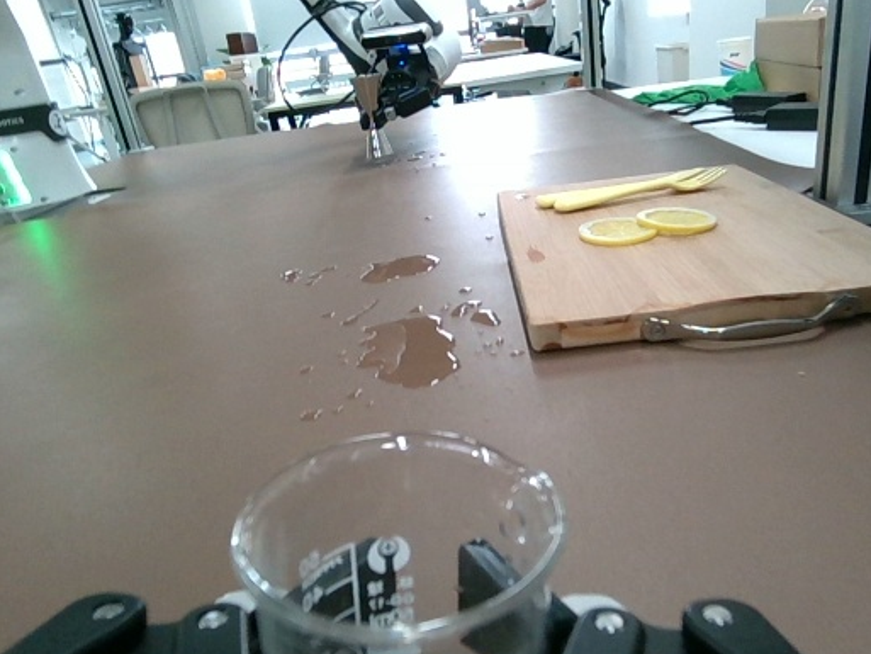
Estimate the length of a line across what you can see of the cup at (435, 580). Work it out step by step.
Actual size: about 5.3 cm
Endpoints: (241, 580), (547, 580)
Size in the image = 547 - 241 = 306 px
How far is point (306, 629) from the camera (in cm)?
10.4
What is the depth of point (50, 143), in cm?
98.2
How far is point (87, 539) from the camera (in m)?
0.266
